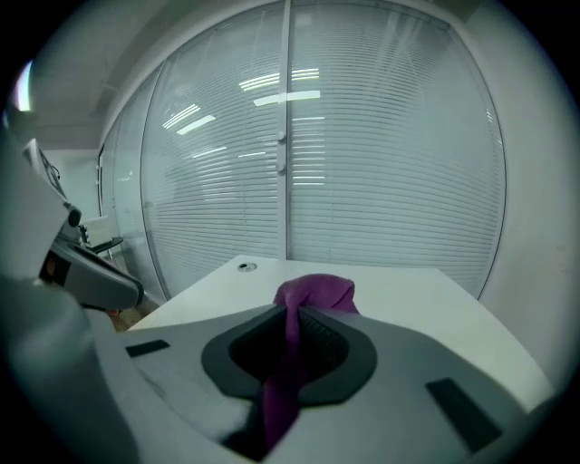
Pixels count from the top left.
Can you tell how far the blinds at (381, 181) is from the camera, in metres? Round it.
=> It's roughly 0.40 metres from the lens.
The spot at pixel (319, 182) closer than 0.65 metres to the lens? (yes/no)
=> Yes.
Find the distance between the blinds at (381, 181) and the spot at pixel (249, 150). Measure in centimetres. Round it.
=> Best guess: 49 centimetres.
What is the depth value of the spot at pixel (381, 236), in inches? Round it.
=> 17 inches.
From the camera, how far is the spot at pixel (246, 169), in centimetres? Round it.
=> Somewhere near 49 centimetres.
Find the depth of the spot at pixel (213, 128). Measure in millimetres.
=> Close to 468 millimetres.
